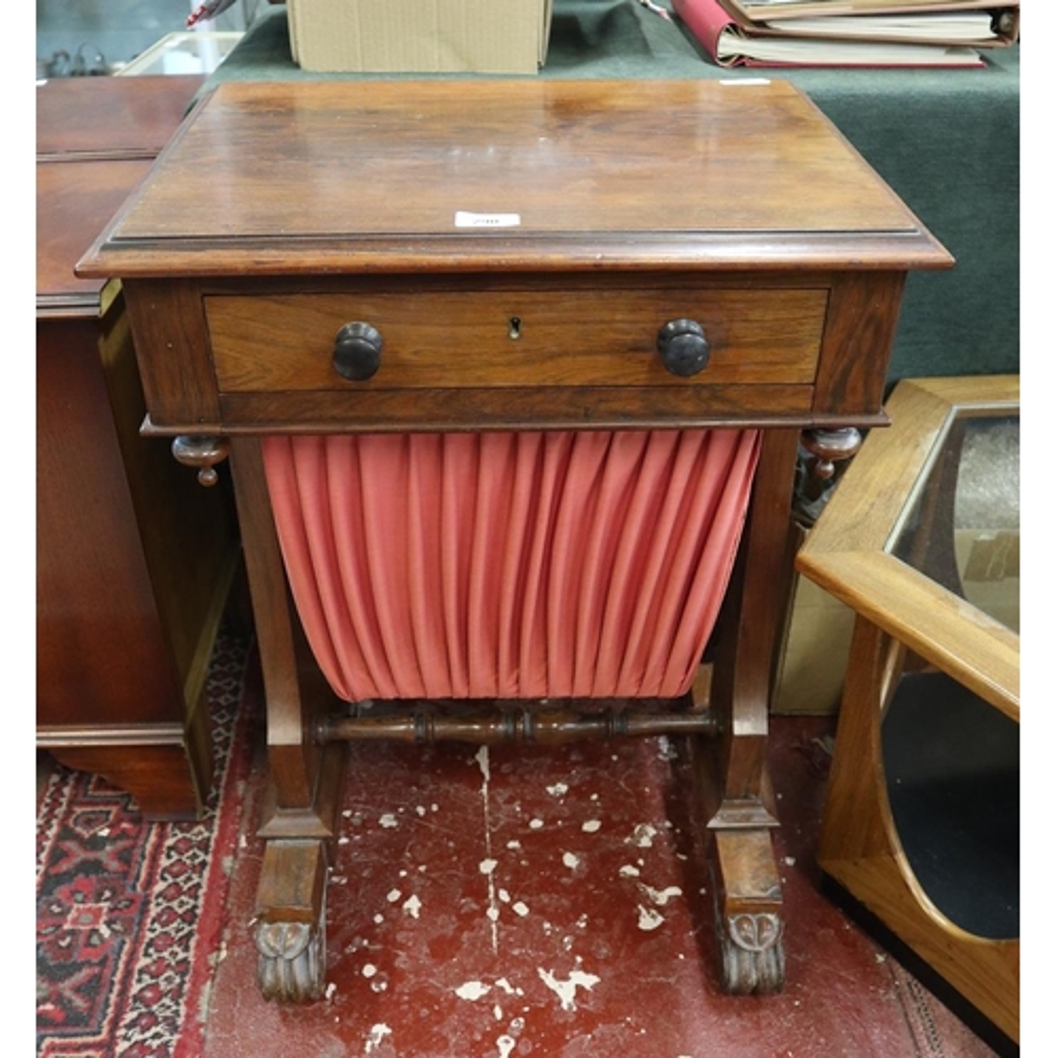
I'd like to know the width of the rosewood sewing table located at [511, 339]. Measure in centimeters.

54.3

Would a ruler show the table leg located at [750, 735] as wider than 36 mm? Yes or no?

Yes.

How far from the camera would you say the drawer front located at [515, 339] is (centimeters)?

111.1

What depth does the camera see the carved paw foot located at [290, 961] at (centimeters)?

135.1

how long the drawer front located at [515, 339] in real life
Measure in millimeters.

400

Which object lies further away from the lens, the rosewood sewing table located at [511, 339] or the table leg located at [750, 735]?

table leg

